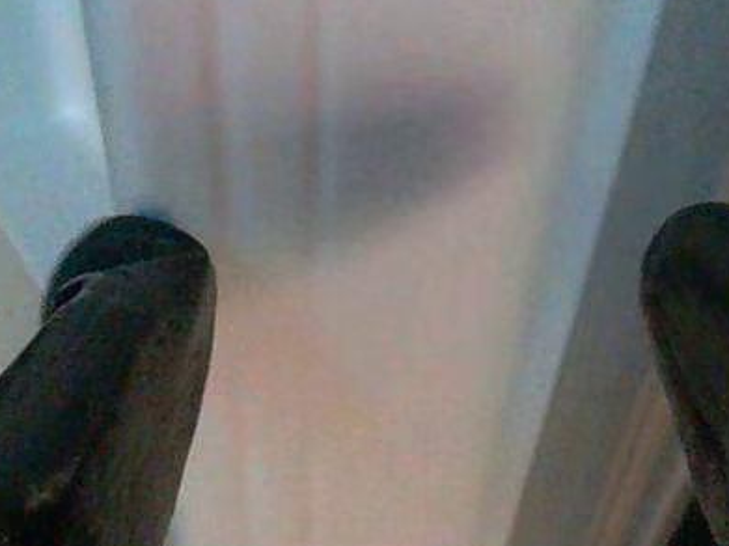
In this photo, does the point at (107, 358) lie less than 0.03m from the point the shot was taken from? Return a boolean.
False
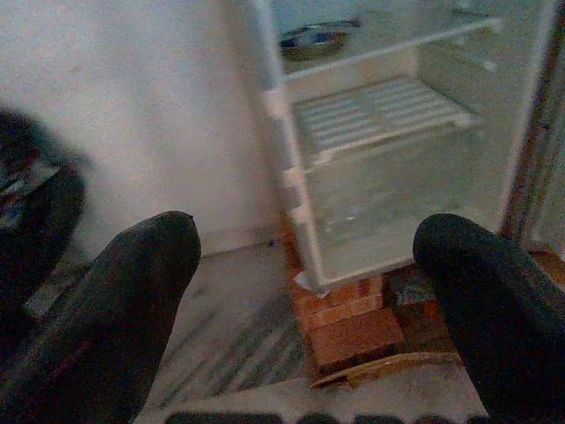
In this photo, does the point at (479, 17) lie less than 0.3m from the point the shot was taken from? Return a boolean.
False
